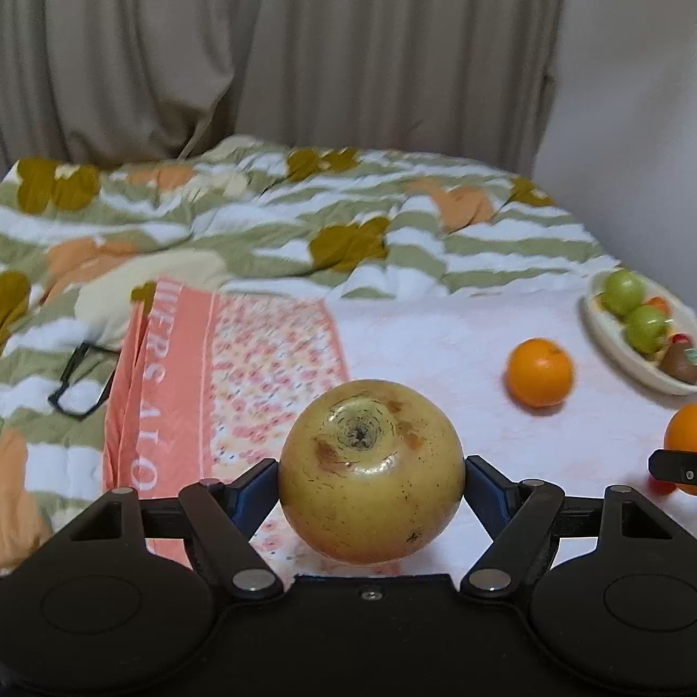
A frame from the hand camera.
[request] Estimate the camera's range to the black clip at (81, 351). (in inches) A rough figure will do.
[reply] 21 inches
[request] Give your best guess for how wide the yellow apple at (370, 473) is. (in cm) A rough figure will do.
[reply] 6 centimetres
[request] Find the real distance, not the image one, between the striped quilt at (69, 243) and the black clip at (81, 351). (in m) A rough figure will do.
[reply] 0.30 metres
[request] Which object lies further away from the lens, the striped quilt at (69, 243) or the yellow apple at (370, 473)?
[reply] the striped quilt
